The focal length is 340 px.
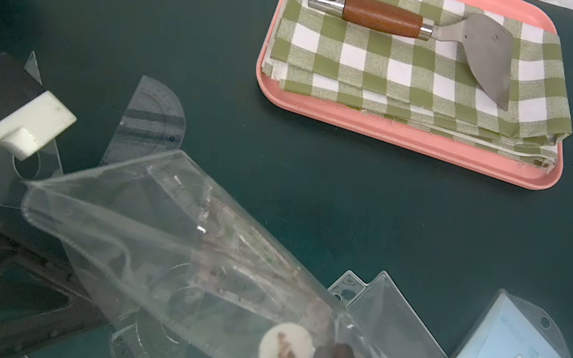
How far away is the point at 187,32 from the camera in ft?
1.08

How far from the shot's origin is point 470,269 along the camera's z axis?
0.944 feet

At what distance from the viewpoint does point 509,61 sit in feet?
1.12

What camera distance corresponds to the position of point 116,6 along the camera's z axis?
12.99 inches

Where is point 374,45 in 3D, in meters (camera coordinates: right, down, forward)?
(0.091, -0.127, 0.340)

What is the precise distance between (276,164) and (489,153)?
8.13 inches

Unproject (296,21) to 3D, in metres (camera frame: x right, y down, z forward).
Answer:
(0.012, -0.143, 0.332)

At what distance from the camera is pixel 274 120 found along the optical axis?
31.3 cm

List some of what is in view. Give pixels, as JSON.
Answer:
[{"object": "clear ruler set pouch", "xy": [171, 244]}]

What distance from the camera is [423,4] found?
35.4 cm

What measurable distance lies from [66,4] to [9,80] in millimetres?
153

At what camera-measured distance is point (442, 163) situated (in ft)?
1.04

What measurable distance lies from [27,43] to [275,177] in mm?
227

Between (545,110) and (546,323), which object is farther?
(545,110)

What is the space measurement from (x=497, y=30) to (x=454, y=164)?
0.16 meters

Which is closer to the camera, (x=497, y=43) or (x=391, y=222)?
(x=391, y=222)

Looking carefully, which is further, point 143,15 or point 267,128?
point 143,15

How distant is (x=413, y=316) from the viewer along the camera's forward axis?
10.62 inches
